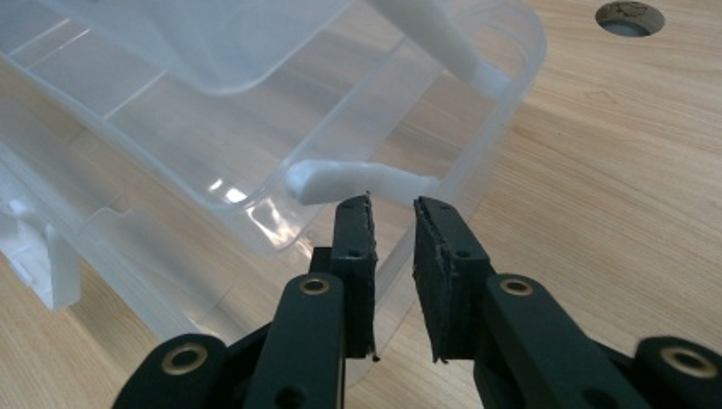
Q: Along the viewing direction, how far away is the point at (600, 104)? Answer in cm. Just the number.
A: 25.8
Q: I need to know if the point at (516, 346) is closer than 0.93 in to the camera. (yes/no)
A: No.
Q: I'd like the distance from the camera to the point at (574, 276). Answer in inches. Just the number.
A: 7.8
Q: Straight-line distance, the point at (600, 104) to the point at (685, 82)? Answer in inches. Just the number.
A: 2.5
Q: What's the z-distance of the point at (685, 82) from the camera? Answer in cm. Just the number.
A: 25.9
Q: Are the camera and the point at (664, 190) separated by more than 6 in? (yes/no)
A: Yes.
